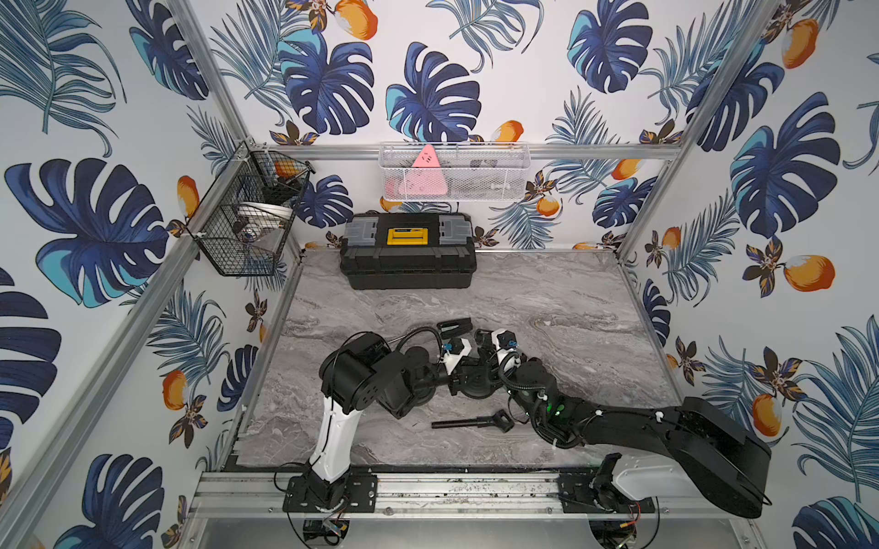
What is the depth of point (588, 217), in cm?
115.8
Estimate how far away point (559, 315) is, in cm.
107.1
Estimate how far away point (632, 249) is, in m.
1.208
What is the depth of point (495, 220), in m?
1.169
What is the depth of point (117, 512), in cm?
57.2
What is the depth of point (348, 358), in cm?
56.8
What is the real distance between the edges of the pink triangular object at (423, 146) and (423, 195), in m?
0.127
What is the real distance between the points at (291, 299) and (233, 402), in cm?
34.5
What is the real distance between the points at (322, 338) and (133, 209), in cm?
53.5
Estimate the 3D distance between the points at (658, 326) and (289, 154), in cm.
121.4
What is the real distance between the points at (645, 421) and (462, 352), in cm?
38.7
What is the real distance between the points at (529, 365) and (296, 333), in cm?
70.5
